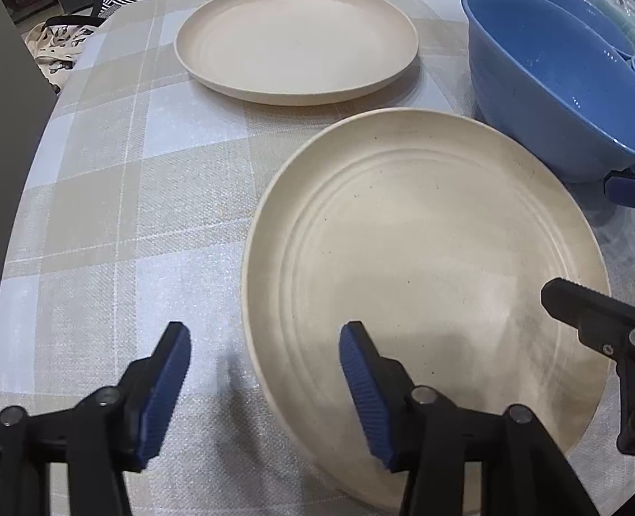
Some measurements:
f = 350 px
Input: For this image, determine the depth of the surface at 241,49. In cm, please. Reply in plain English.
Output: The z-distance from the camera to the surface at 241,49 is 24.3 centimetres.
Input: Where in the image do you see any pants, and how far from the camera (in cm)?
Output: The camera can't see the pants from here.
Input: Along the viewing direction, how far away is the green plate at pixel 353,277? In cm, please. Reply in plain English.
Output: I can't tell, because I don't see any green plate.
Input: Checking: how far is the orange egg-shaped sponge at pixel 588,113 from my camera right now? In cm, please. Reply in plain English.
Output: I can't find the orange egg-shaped sponge in this picture.
Input: At what distance from the camera does the surface at 518,35 appear? In cm, please. Reply in plain English.
Output: Seen from the camera, the surface at 518,35 lies at a depth of 19.3 centimetres.
Input: Where in the image do you see a cream ridged plate, and how far from the camera (in cm)?
Output: 425,271, 16.9 centimetres
